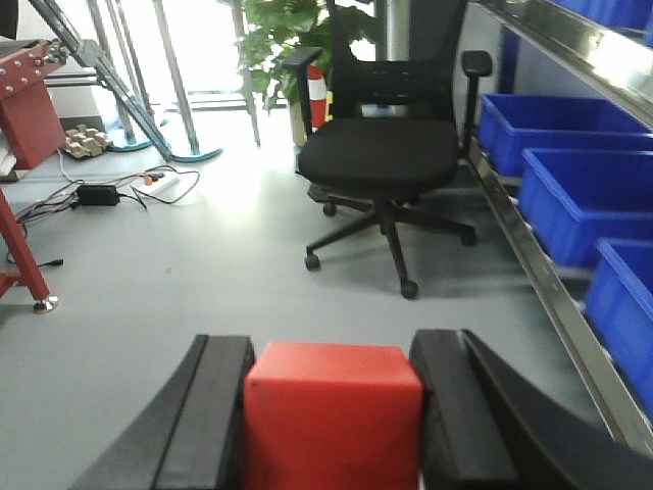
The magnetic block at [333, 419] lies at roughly 0.09 meters from the camera.
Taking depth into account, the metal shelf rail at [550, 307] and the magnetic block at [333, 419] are 1.19 meters apart.
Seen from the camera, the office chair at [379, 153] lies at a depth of 1.52 meters.
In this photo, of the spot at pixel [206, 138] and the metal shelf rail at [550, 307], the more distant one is the spot at pixel [206, 138].
